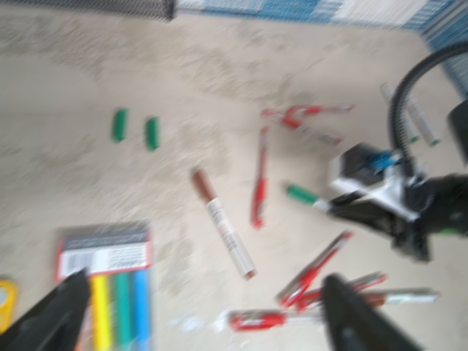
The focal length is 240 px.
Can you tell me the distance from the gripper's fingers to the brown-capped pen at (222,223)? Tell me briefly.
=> Looks like 223 millimeters.
